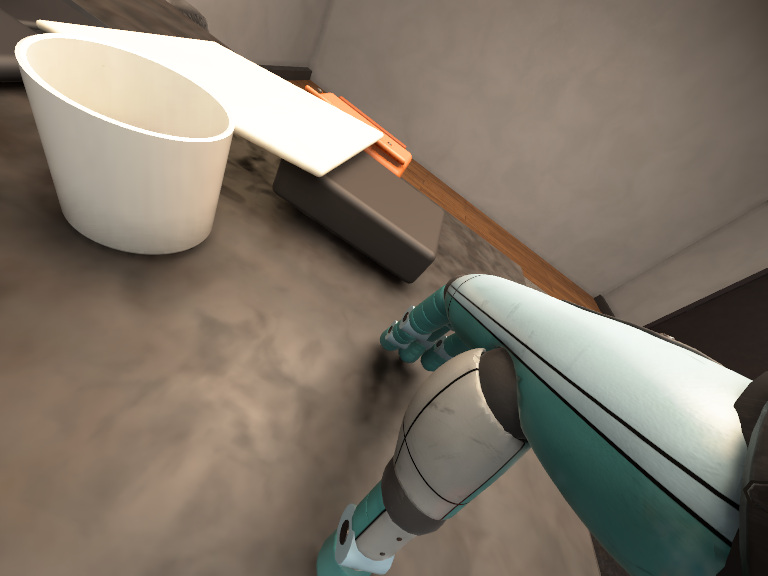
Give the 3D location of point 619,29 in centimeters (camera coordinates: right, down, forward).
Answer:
(193.7, -212.6, 229.5)

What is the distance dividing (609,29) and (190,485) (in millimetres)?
3681

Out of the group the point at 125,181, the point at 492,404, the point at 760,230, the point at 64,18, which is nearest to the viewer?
the point at 492,404

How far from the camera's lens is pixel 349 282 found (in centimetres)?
27.7

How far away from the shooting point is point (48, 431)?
120mm

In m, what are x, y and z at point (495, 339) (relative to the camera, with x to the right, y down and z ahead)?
(0.036, 0.017, 0.089)

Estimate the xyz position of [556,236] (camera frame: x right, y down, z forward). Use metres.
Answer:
(2.093, -0.625, 3.386)

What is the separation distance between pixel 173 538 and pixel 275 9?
3044 mm

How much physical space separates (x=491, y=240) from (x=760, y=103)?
2.360 m

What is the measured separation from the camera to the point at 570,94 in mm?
2602

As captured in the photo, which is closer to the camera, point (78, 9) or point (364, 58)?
point (78, 9)

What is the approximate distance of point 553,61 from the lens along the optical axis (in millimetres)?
2500

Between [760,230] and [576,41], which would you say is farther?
[760,230]

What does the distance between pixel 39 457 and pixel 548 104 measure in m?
3.595

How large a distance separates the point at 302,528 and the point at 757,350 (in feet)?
11.349

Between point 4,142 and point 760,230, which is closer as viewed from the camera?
point 4,142

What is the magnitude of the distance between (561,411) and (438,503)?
0.054 metres

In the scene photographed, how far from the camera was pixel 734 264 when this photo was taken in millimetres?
2636

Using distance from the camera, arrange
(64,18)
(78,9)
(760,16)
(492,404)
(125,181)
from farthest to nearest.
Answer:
(760,16), (78,9), (64,18), (125,181), (492,404)

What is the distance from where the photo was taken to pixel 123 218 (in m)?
0.160

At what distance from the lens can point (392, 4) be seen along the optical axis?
99.90 inches

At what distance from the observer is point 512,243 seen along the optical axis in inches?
129.79

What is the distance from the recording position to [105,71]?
163 millimetres
